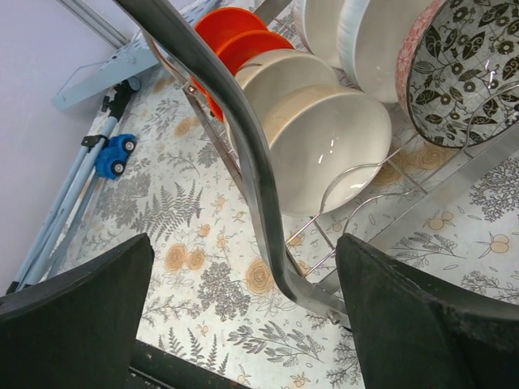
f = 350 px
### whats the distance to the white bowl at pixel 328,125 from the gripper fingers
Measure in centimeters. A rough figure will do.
About 16 centimeters

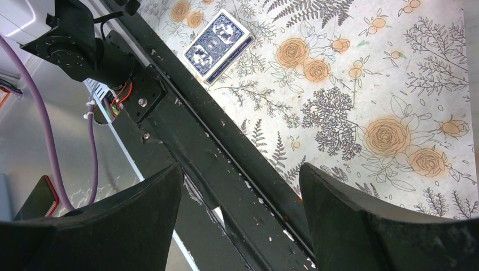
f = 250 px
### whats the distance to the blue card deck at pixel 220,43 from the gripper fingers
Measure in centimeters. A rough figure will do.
About 23 centimeters

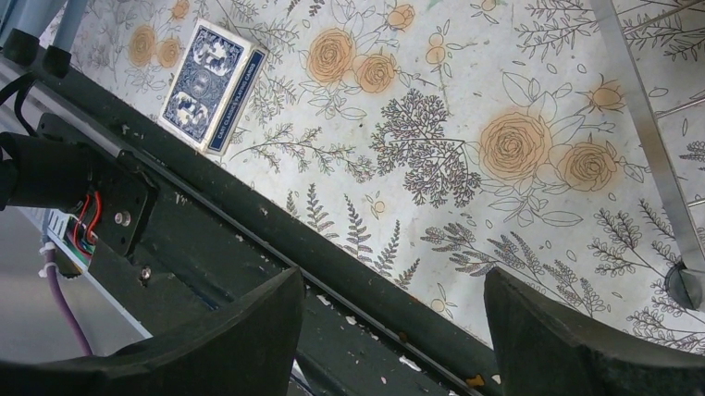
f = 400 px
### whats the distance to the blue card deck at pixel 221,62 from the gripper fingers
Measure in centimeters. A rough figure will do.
About 25 centimeters

